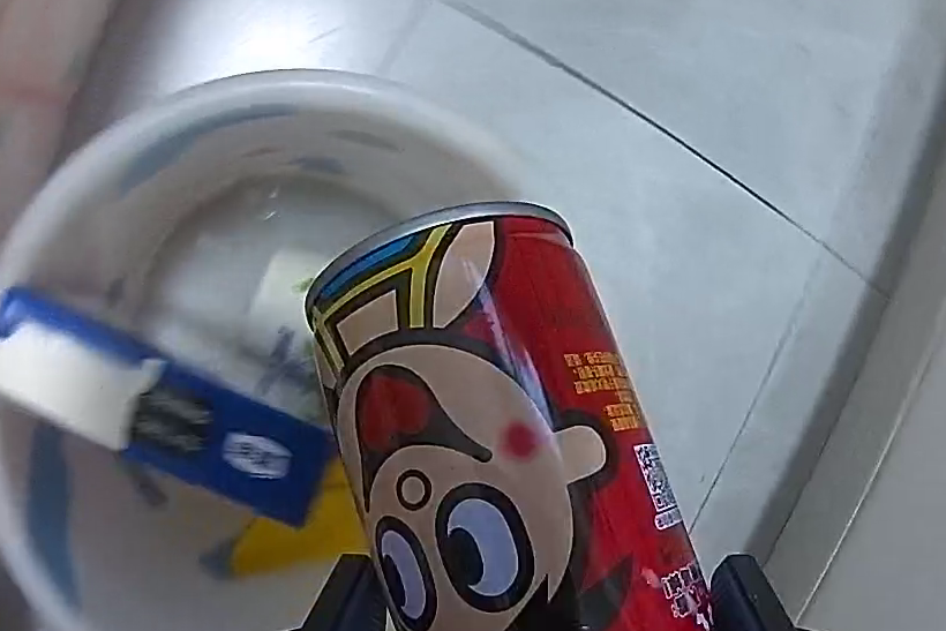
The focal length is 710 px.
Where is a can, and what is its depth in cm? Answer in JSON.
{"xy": [548, 599], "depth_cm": 9.4}
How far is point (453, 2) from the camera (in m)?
0.325
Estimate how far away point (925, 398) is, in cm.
36.6
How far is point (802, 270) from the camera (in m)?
0.446
